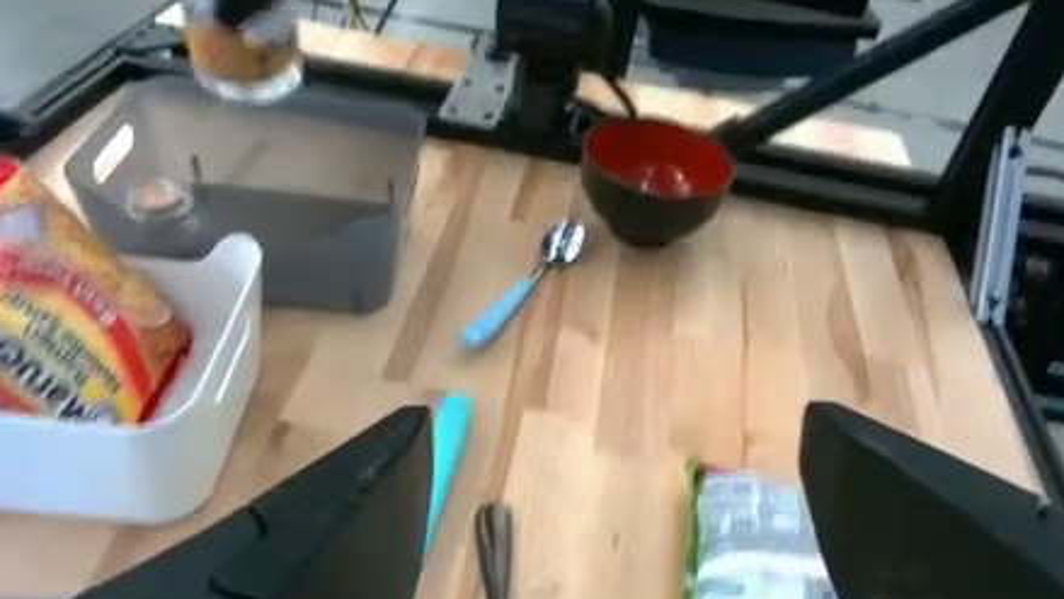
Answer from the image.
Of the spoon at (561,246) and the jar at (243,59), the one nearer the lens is the jar.
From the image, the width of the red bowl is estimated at 11 centimeters.
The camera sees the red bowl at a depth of 62 centimeters.
